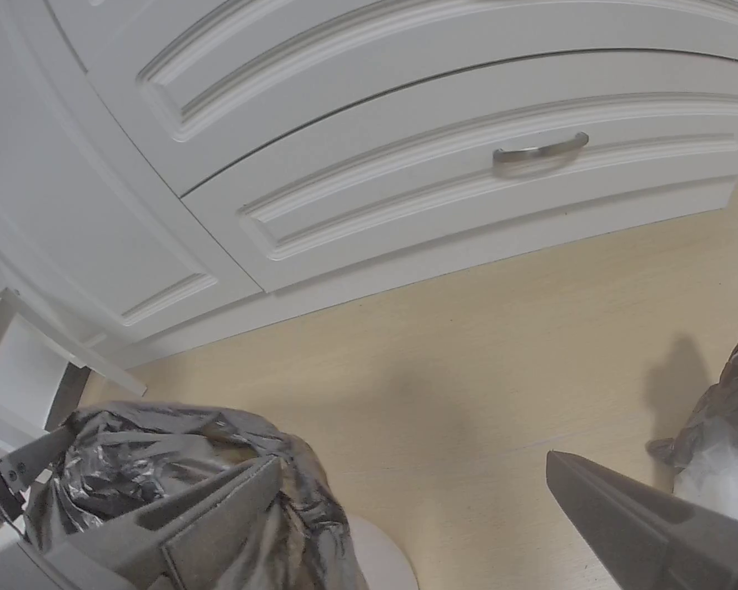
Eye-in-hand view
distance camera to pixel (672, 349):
21.4 centimetres
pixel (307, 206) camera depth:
32.3 centimetres
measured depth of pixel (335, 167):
29.1 centimetres
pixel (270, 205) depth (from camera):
32.4 centimetres
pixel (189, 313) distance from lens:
46.8 centimetres
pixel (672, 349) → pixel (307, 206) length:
45.2 centimetres
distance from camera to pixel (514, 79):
20.9 centimetres
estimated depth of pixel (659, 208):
29.2 centimetres
